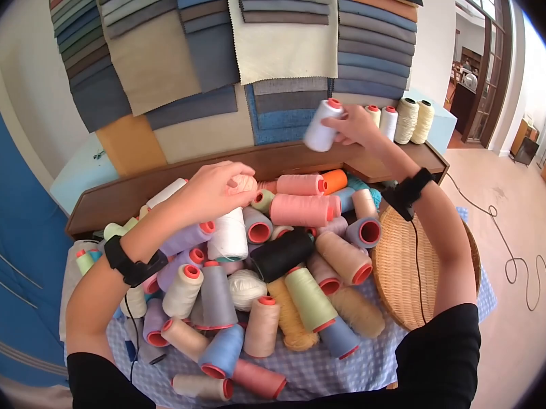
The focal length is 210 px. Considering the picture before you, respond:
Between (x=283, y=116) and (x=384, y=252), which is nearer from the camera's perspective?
(x=384, y=252)

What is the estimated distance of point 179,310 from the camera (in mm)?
291

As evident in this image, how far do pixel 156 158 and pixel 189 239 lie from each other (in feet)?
1.161

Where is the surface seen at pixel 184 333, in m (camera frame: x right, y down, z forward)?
(-0.139, 0.206, 0.266)

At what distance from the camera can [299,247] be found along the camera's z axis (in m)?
0.330

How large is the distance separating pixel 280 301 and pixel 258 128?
0.408 metres

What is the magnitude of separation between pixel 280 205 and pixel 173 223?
0.642 feet

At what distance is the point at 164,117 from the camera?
443mm

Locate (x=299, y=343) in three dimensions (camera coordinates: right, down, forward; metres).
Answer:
(0.045, 0.220, 0.279)

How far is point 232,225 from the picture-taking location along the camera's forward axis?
1.098 ft

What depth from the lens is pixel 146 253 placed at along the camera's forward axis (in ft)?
0.645

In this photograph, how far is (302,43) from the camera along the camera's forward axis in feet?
1.082

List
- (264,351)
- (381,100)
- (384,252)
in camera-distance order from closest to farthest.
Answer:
(264,351) < (384,252) < (381,100)

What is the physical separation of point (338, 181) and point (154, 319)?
48.7cm

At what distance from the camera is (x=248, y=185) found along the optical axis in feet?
1.370

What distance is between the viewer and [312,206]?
34.8 cm

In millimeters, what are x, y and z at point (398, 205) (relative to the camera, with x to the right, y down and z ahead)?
(207, 2, 301)

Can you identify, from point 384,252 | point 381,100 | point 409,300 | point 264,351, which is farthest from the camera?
point 381,100

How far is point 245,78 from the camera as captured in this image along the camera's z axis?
0.359 m

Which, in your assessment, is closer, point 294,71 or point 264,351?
point 264,351

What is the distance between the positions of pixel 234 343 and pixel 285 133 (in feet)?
1.623

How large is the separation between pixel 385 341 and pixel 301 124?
531mm

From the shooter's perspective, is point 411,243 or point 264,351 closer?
point 264,351
